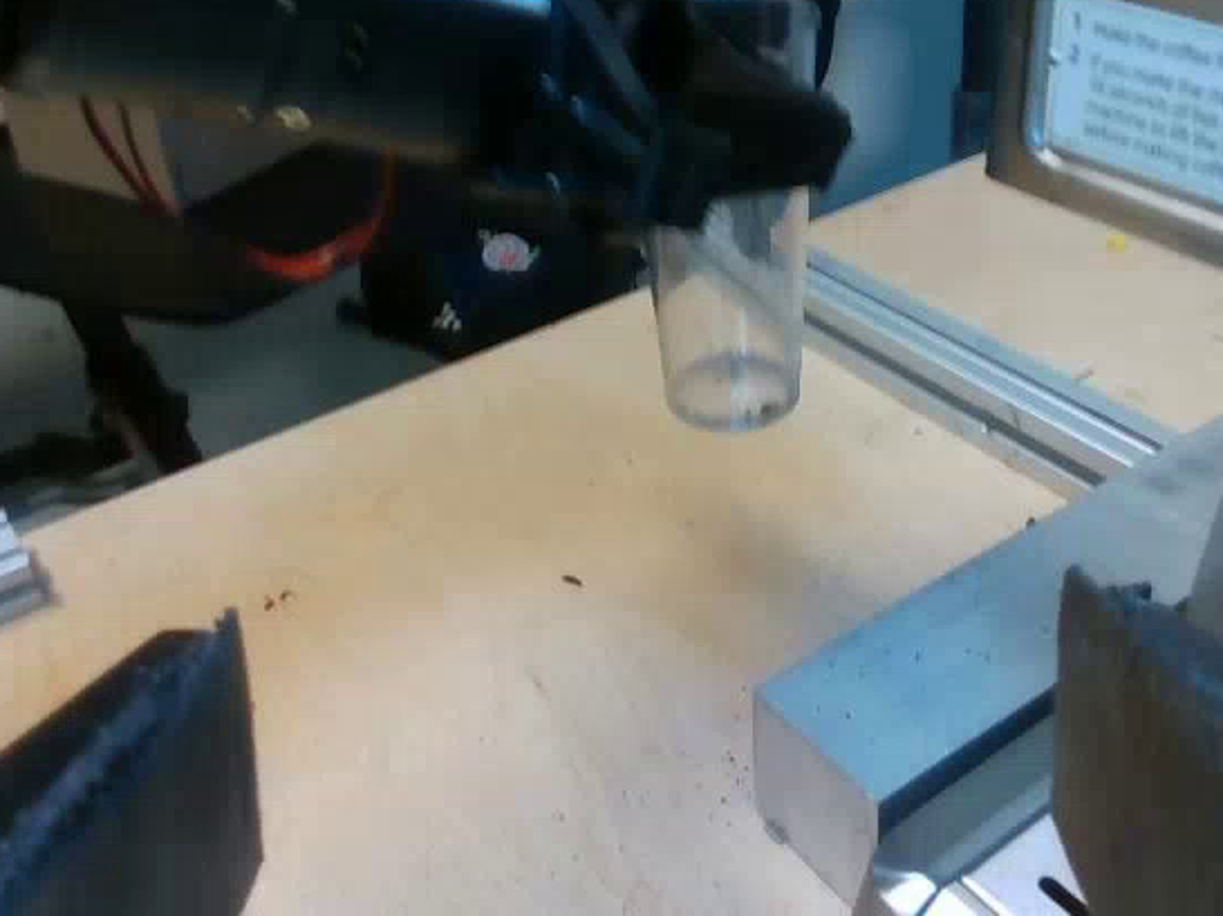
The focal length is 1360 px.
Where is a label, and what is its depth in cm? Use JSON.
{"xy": [1197, 108], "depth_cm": 19.1}
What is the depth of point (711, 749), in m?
0.423
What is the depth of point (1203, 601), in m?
0.375
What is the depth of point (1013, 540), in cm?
41.8
